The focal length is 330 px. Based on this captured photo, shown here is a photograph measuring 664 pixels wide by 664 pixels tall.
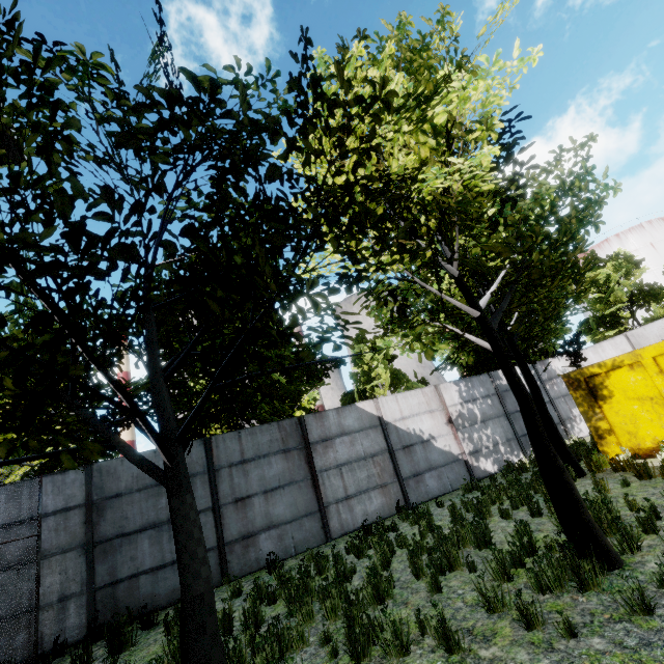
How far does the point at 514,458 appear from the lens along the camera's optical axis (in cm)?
1312

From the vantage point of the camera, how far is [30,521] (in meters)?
7.86

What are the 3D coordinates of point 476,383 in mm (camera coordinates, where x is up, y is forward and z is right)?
(-2170, 14031, 6117)

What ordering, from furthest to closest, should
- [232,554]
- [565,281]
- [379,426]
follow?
[379,426] > [232,554] > [565,281]

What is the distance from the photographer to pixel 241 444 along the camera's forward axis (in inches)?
391

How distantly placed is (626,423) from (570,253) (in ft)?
21.5

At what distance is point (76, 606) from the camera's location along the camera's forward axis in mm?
7531

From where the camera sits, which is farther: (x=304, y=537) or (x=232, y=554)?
(x=304, y=537)

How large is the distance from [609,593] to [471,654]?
1764 mm

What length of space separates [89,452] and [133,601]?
8.03m

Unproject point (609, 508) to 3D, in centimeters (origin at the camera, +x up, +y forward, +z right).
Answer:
(-291, 547, 457)

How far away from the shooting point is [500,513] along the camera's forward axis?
23.8 feet

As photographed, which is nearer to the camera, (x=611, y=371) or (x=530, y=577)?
(x=530, y=577)

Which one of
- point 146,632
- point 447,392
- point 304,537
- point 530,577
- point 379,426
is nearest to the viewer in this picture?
point 530,577

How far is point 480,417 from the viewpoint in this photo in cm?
1338

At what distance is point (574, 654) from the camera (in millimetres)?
3068

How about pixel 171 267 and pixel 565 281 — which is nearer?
pixel 171 267

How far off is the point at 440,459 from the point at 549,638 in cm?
899

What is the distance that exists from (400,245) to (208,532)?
921cm

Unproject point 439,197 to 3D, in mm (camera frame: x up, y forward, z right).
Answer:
(1769, 4371, 1414)

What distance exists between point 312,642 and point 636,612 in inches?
151

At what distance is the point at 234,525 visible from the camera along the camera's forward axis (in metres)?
9.11

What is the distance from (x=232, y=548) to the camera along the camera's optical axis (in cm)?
890
